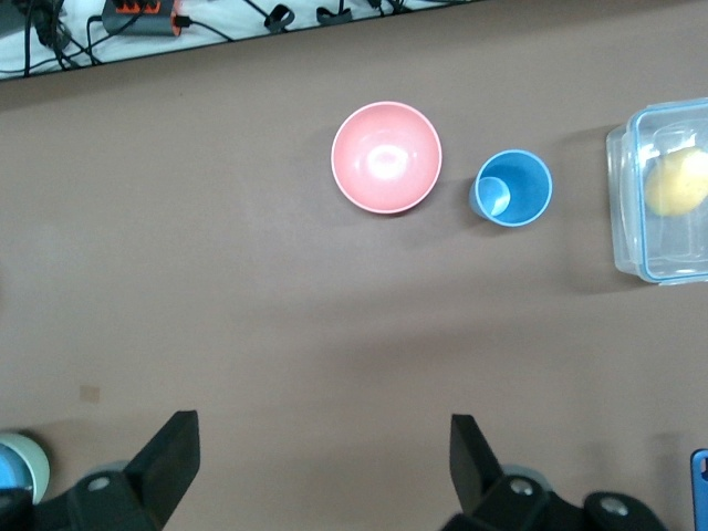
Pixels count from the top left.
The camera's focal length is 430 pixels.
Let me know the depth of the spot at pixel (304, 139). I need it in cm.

Around 58.4cm

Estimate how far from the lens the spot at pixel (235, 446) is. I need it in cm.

Around 61.4cm

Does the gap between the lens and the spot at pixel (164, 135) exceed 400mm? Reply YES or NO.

YES

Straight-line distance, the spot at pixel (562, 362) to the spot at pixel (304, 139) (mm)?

Around 465mm

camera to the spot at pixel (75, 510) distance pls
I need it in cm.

Around 9.6cm

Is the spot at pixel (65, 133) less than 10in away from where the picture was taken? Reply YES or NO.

NO

